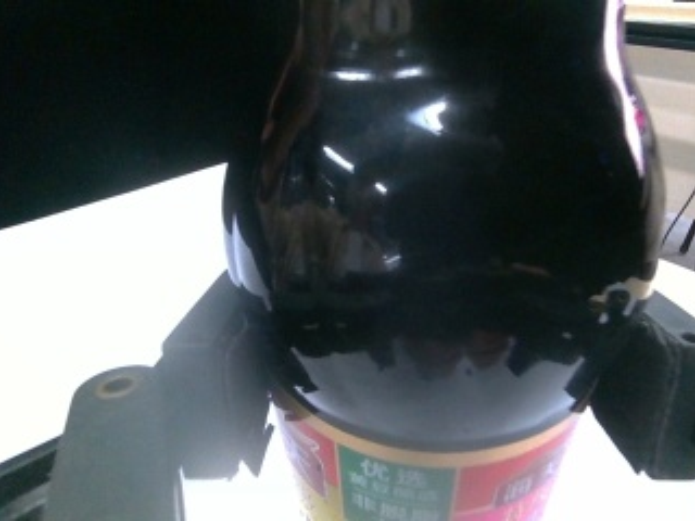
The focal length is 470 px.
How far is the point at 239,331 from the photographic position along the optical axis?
0.075 m

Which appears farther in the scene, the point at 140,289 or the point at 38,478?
the point at 140,289

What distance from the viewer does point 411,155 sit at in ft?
0.160

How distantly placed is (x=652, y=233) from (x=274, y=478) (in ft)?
0.618

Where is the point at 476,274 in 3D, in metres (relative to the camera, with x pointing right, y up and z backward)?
(0.014, -0.002, -0.052)

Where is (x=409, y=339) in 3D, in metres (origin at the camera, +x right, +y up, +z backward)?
(0.007, -0.009, -0.055)

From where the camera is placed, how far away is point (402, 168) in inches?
1.94

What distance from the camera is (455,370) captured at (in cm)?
5.7

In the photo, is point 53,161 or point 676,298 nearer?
point 676,298

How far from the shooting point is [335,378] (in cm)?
6.2

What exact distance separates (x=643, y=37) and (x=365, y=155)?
3.301 feet

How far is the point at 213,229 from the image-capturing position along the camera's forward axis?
0.384m

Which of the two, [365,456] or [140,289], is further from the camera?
[140,289]

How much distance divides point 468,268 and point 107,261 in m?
0.352

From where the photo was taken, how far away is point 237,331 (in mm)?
74

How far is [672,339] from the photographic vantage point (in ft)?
0.224

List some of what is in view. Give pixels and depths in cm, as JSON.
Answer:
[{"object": "glossy bottle", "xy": [439, 218], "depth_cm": 5.0}]
